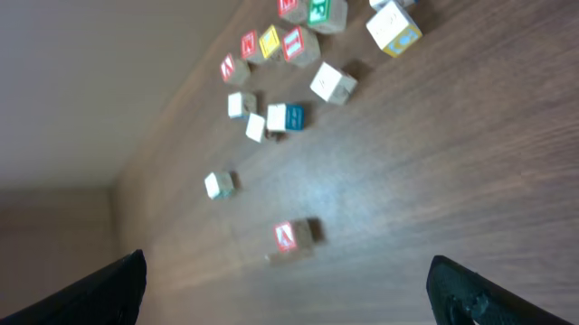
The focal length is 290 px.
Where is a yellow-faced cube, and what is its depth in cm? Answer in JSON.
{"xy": [393, 28], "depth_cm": 24.8}
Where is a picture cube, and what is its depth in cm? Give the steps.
Location: (332, 85)
Opposite edges: (315, 75), (349, 94)
Span in the image = sqrt((349 - 315)^2 + (94 - 75)^2) = 39 px
Actual span ≈ 4.1 cm
Depth = focal length * actual span / span in the image = 290 * 4.1 / 39 = 30.5 cm
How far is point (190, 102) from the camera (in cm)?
57.1
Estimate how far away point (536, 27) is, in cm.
20.3
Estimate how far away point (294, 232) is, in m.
0.332
